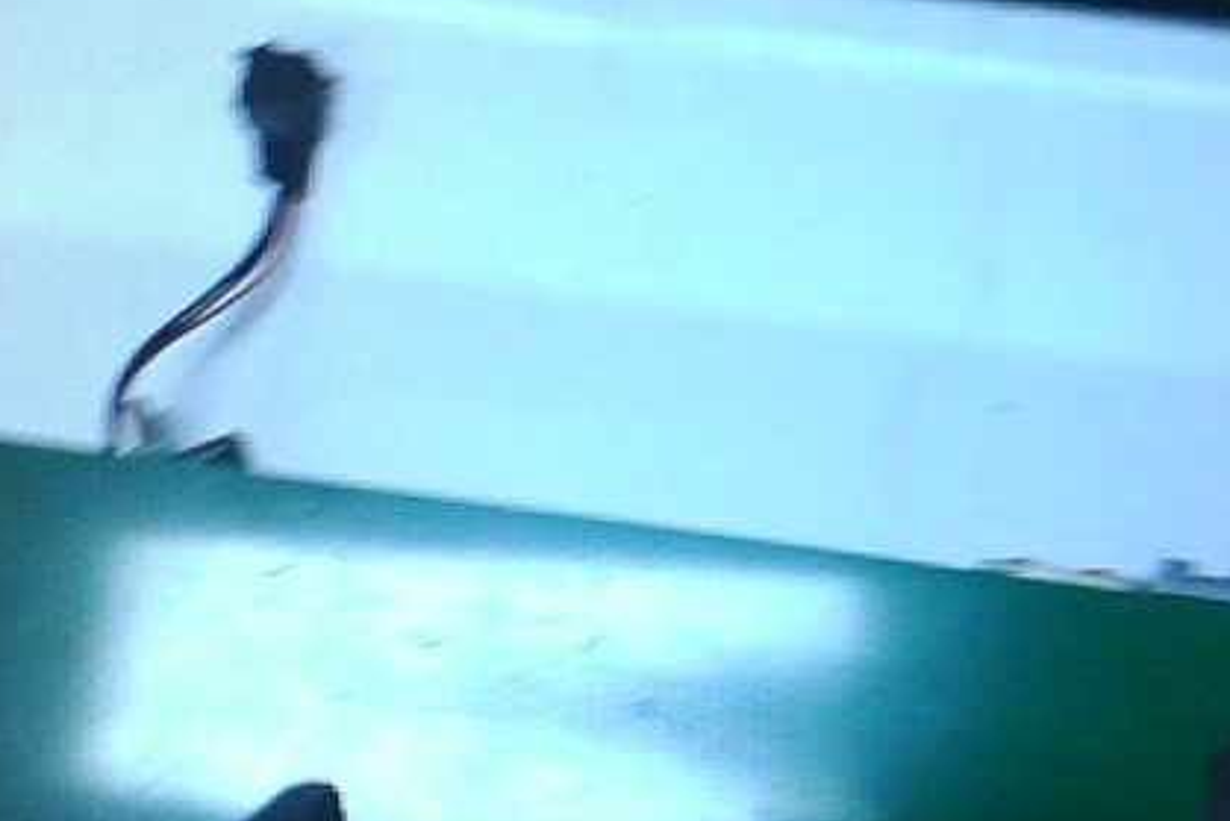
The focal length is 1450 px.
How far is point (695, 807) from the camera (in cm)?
27.6
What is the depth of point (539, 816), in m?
0.28
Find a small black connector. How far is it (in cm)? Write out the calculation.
Pixel: (283, 89)
Opposite edges: (268, 180), (295, 54)
Size in pixels = sqrt((295 - 268)**2 + (180 - 54)**2) = 129 px
Physical size ~ 3.4 cm
Depth = focal length * physical size / size in pixels = 1450 * 3.4 / 129 = 38.2 cm
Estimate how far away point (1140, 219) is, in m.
0.38
